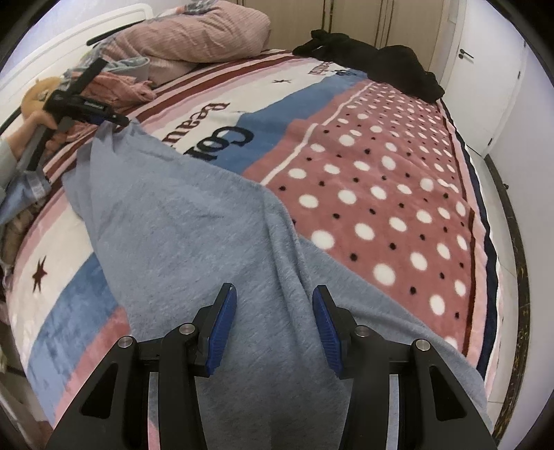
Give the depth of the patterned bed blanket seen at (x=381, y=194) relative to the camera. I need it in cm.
The depth is 20.4 cm.

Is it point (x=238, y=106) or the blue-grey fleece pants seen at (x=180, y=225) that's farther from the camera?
Point (x=238, y=106) lies farther out.

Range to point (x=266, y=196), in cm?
Around 18.7 cm.

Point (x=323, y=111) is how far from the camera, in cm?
About 31.9 cm from the camera.

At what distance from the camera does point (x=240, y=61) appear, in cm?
That's 61.9 cm.

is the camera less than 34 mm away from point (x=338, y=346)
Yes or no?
No.

